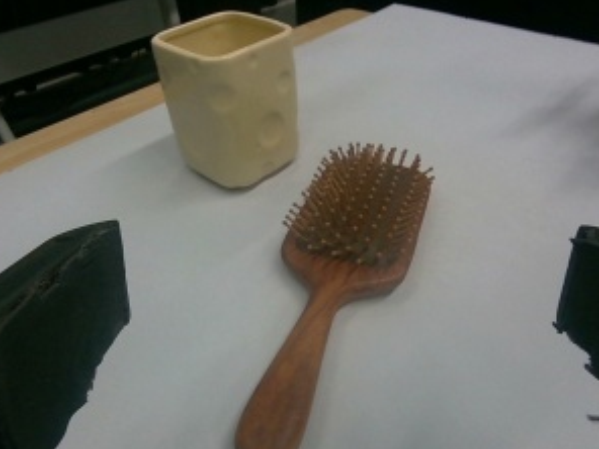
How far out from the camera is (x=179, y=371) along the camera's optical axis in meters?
0.24

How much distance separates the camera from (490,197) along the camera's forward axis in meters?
0.34

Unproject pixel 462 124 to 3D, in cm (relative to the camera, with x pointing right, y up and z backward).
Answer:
(15.6, 9.6, -41.9)

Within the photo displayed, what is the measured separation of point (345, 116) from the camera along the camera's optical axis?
17.41 inches

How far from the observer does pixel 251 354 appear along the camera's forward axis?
24.9cm

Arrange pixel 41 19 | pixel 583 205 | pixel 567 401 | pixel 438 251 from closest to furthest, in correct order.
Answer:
1. pixel 567 401
2. pixel 438 251
3. pixel 583 205
4. pixel 41 19

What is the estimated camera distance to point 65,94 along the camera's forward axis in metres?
1.88

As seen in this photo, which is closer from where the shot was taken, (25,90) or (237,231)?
(237,231)

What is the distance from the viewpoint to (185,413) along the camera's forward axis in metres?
0.23

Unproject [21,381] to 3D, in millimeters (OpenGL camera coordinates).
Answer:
(-39, -22, -62)

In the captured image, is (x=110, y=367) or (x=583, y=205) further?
(x=583, y=205)

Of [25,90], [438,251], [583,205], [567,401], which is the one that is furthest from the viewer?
[25,90]

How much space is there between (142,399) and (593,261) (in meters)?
0.22

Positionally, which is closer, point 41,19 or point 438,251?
point 438,251

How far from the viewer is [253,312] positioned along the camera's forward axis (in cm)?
27.0

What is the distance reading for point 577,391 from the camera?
0.729ft

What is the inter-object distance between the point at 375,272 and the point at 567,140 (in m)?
0.25

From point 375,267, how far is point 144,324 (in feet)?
0.47

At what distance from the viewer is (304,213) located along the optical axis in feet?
0.96

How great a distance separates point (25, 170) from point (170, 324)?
24.6cm

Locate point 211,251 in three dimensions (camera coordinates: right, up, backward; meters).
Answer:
(-0.062, -0.019, -0.311)

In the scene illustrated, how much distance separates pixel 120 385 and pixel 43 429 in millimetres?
190

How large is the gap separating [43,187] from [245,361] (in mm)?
258
